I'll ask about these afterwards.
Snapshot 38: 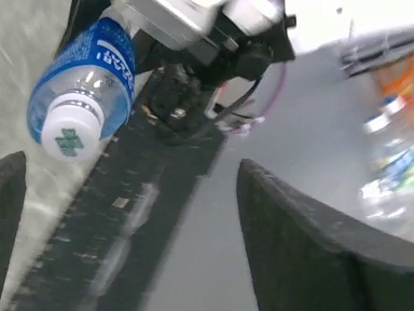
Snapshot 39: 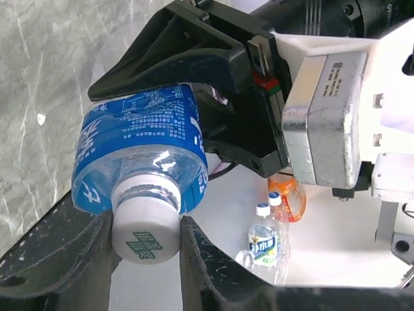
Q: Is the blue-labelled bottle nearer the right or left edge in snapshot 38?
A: left
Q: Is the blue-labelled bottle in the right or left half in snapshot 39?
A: left
